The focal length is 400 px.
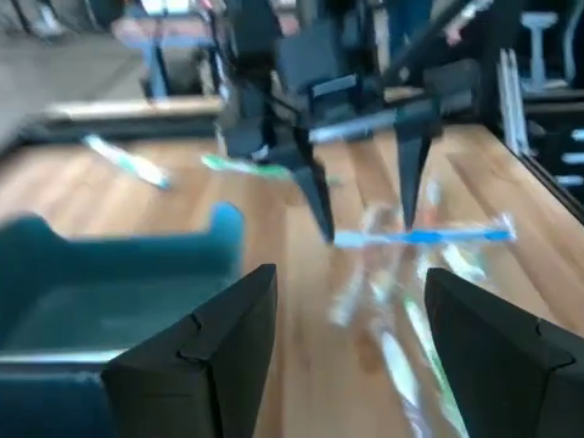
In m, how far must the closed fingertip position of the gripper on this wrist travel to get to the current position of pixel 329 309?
0.235

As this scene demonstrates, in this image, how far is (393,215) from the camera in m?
0.434

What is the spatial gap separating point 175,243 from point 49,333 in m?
0.123

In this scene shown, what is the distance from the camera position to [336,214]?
0.447 m

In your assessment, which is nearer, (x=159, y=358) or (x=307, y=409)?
(x=159, y=358)

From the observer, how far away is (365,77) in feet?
0.851

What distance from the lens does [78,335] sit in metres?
0.330

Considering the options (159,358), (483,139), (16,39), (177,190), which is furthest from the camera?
(16,39)

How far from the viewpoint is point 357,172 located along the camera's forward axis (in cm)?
52.5

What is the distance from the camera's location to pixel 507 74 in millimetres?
552

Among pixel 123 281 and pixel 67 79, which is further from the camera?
pixel 67 79

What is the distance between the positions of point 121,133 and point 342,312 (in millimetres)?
491

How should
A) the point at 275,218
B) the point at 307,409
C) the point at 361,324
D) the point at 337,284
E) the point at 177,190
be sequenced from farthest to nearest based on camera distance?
1. the point at 177,190
2. the point at 275,218
3. the point at 337,284
4. the point at 361,324
5. the point at 307,409

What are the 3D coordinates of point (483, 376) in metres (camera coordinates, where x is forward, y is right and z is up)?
(0.075, 0.038, -0.031)

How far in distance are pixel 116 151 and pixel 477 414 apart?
621 millimetres

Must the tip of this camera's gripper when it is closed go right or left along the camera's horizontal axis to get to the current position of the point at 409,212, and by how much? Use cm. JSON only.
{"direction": "right", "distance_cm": 6.4}

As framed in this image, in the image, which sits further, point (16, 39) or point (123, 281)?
point (16, 39)

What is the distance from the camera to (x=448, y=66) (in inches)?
9.58

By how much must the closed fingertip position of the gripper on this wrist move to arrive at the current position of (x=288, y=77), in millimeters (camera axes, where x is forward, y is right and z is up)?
(129, -19, 105)

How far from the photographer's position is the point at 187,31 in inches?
60.37

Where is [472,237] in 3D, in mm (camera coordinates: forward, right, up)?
(388, 184, -19)

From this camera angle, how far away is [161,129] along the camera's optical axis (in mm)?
640

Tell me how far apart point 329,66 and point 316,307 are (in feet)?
0.649

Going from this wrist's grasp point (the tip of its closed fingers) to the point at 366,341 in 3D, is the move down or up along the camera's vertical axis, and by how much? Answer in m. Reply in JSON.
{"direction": "down", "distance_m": 0.076}

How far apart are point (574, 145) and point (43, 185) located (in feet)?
2.656

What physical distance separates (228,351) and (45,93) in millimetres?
4294

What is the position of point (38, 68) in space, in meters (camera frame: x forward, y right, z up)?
(4.293, -2.646, 1.573)
